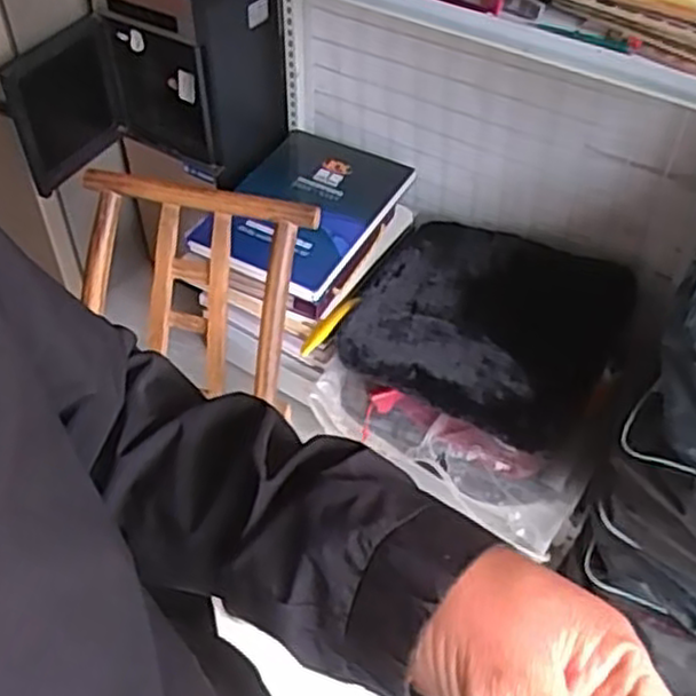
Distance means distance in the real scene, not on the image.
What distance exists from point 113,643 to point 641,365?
1.405 m

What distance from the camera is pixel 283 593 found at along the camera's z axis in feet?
1.096

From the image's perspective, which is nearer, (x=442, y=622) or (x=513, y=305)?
(x=442, y=622)

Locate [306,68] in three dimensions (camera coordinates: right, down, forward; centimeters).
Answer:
(-9.6, -64.6, 180.4)

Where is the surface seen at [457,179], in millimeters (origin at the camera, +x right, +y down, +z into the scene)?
(243, -379, 1794)

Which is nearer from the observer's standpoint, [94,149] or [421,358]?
[421,358]

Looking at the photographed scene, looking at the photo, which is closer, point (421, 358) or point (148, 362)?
point (148, 362)

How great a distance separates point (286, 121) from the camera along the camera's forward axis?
183.4 cm

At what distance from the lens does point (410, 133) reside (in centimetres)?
178.3

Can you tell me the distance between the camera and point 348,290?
5.462ft

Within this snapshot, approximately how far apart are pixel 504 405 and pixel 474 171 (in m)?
0.565

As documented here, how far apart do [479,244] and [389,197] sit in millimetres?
212

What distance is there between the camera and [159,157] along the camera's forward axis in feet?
6.040

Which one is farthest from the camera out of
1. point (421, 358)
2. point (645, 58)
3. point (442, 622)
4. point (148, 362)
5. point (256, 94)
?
point (256, 94)

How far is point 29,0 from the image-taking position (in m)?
1.603

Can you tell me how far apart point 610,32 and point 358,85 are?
78.6 centimetres

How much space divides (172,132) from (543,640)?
1.656 m

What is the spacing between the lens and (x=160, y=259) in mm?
1374

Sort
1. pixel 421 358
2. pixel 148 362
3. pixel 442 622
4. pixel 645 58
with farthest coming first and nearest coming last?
pixel 421 358, pixel 645 58, pixel 148 362, pixel 442 622

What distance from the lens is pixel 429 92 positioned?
166.4cm

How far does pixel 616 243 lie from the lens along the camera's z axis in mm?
1677

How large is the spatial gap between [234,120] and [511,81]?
1.964 ft

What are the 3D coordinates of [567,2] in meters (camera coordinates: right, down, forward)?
(0.299, -0.472, 1.087)
